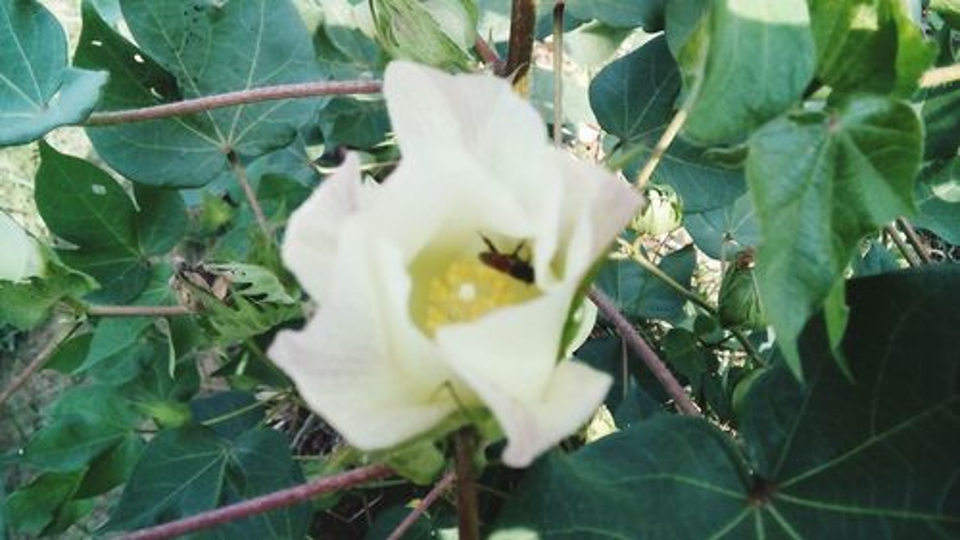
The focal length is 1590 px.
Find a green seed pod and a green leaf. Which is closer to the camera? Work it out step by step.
Green seed pod: at (742, 294), depth: about 46.7 cm
Green leaf: at (826, 198), depth: about 32.1 cm
Comparison: 32.1 < 46.7
Answer: green leaf
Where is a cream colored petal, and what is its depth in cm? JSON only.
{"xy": [367, 354], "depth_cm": 29.0}
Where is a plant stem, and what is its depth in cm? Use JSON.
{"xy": [239, 100], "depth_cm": 44.2}
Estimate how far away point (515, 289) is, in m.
0.315
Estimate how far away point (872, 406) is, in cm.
35.7
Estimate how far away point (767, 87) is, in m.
0.334
